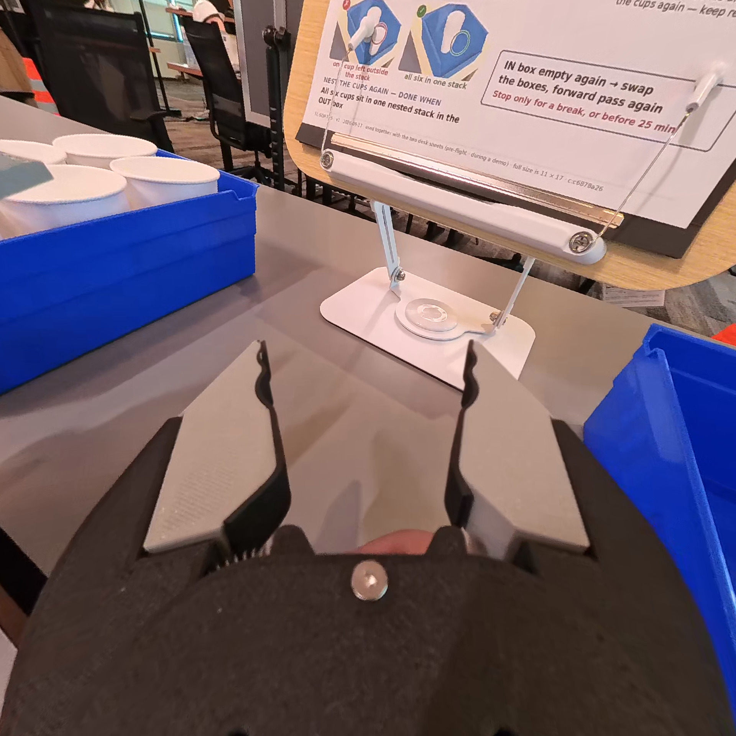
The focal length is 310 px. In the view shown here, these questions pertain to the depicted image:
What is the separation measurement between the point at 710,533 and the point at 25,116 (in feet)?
4.528

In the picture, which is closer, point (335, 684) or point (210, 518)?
point (335, 684)

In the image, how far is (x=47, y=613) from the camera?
1.93 inches

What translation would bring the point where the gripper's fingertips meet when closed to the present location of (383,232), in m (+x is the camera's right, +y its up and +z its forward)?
(0.016, 0.126, 0.168)

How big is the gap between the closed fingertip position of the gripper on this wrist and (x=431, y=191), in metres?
0.127

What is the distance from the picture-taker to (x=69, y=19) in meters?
1.330

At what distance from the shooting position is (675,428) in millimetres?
153

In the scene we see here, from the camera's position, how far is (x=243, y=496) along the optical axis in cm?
6.6

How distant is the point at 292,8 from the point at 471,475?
0.868 meters

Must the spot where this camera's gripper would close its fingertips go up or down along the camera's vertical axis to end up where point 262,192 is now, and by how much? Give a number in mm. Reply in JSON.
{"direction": "up", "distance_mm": 337}

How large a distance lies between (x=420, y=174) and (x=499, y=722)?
0.855 ft

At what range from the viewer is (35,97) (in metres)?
2.225

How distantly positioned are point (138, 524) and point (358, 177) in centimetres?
24.4

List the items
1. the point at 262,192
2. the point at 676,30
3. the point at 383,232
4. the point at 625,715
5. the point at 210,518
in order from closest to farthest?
the point at 625,715, the point at 210,518, the point at 676,30, the point at 383,232, the point at 262,192

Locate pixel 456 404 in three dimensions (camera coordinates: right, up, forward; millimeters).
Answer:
(80, -33, 279)

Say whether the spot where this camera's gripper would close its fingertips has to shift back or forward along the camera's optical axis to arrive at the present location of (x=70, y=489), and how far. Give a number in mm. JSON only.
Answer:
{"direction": "forward", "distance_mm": 37}

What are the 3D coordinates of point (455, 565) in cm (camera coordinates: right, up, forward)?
(1.5, -3.3, 5.2)

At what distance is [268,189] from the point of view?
24.98 inches

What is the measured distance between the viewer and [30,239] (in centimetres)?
19.7

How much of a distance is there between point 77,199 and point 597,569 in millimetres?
341

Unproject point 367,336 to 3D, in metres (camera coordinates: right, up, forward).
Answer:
(0.000, 0.033, 0.327)

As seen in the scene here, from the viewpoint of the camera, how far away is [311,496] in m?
0.205

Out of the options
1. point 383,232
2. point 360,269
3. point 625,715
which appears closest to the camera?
point 625,715

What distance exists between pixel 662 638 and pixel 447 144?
0.845 ft

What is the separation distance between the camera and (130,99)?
1.481 metres

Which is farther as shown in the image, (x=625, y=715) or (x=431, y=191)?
(x=431, y=191)
